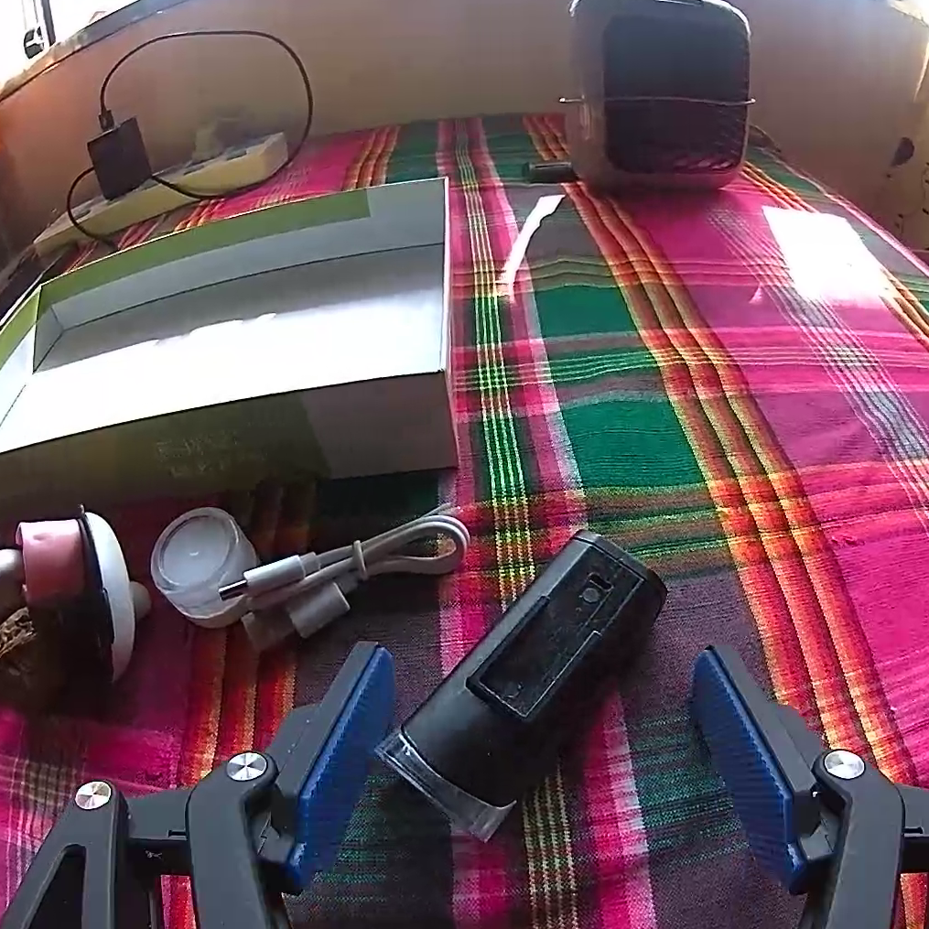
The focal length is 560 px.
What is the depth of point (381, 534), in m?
0.138
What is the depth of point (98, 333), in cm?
22.0
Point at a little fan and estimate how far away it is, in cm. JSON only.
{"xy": [657, 84], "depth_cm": 23.9}
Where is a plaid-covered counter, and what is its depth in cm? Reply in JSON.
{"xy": [863, 464], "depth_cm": 16.4}
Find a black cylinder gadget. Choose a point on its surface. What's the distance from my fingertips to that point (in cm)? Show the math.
Where the fingertips would meet: at (543, 665), depth ≈ 12.9 cm
Black cylinder gadget: at (534, 675), depth ≈ 10.8 cm
Ahead = object depth − fingertip depth = 10.8 − 12.9 = -2.1 cm
Right of the fingertips ≈ -0.2 cm
Down from the fingertips ≈ -0.4 cm
Total distance = √(ahead² + right² + down²) = √((-2.1)² + (-0.2)² + (-0.4)²) = 2.1 cm
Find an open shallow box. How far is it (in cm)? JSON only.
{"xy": [378, 409], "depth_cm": 14.1}
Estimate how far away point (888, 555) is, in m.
0.142
